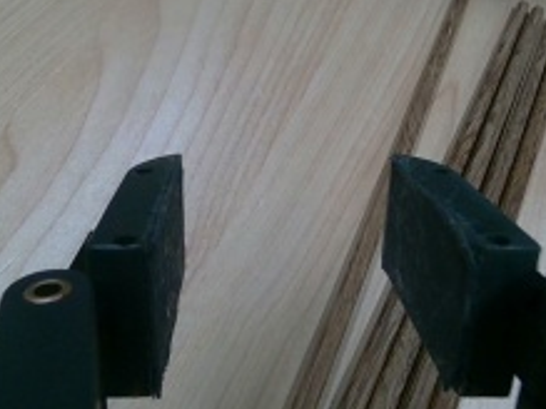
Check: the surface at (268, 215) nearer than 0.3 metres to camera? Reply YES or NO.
YES
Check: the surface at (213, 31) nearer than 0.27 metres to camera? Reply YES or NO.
YES
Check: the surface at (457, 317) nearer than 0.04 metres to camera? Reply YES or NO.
NO
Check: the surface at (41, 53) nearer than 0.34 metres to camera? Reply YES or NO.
YES
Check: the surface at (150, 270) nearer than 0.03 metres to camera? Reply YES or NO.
NO
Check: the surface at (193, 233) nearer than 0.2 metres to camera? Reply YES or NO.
YES
